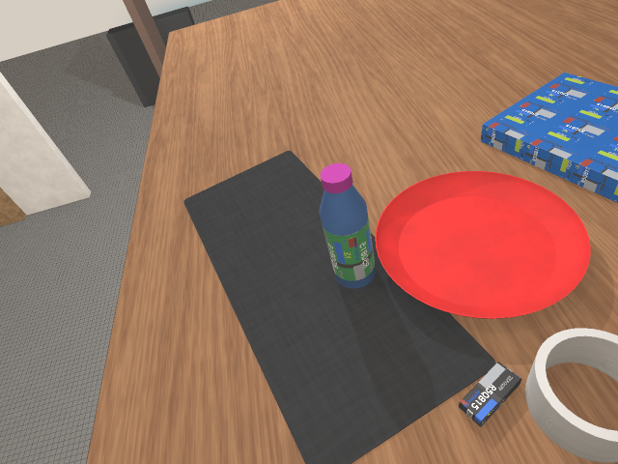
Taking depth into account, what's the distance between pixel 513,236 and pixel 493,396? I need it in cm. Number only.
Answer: 20.4
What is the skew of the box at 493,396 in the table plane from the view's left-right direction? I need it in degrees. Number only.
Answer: 38
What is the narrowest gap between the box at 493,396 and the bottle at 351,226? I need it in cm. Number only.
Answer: 15.8
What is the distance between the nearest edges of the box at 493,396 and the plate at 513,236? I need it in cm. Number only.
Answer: 4.0
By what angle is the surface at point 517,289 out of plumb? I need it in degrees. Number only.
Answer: 90
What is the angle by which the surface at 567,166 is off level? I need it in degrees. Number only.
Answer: 90
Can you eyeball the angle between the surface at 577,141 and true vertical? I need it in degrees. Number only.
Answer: 90
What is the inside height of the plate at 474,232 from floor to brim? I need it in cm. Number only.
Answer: 2.1
